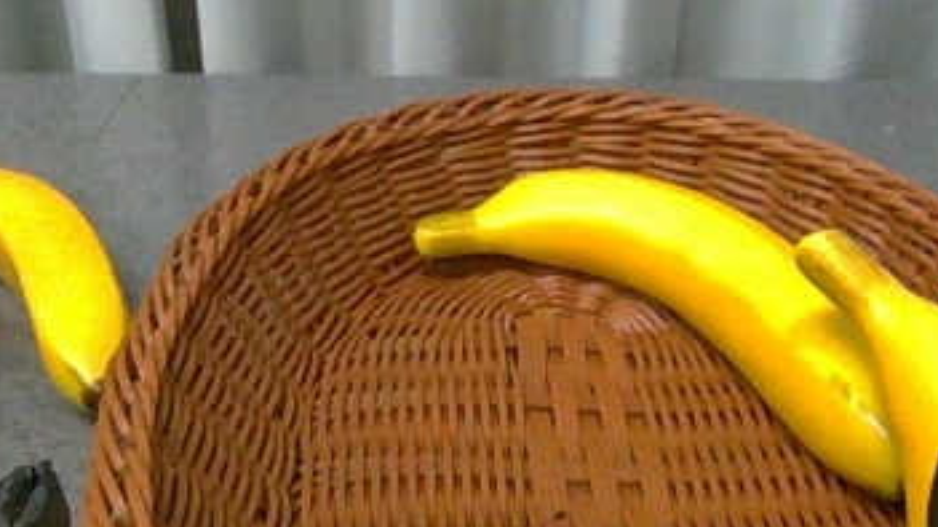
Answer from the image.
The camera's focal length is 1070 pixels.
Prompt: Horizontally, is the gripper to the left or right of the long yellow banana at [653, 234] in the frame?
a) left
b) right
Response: a)

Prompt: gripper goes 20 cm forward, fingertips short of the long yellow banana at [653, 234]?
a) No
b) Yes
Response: b)

